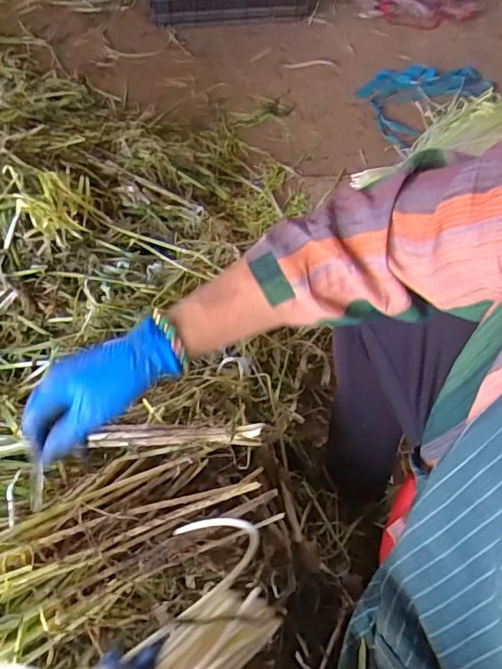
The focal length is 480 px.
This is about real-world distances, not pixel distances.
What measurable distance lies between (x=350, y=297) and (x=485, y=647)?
26.0 cm

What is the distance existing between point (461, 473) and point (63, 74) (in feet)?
4.54

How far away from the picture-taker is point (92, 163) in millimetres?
929

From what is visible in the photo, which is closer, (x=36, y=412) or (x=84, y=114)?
(x=36, y=412)

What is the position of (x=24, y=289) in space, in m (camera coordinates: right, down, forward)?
(-0.397, -0.079, 0.838)

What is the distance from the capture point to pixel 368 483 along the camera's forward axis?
672 millimetres

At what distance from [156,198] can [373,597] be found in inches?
31.38

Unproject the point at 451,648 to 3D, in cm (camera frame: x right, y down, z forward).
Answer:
(13.3, 20.9, 32.3)

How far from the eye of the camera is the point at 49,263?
84.4 centimetres

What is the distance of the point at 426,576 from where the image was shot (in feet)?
1.09

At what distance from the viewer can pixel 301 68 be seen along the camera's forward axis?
1.34 meters

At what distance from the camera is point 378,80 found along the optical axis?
4.430 ft

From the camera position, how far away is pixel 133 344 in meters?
0.38

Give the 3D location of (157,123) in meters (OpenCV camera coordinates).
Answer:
(-0.236, -0.536, 1.217)

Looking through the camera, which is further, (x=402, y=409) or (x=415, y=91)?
(x=415, y=91)

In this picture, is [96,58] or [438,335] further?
[96,58]

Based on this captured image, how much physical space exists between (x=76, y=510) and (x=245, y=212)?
75.9 centimetres

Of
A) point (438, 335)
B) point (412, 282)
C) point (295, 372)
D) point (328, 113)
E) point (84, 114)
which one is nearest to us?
point (412, 282)

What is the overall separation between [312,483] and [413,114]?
1022mm

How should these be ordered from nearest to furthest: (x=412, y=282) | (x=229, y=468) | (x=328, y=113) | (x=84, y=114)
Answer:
(x=412, y=282), (x=229, y=468), (x=84, y=114), (x=328, y=113)

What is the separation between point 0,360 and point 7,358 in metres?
0.01

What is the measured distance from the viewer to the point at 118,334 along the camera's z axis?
2.546ft

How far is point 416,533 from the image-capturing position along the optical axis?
0.34 m
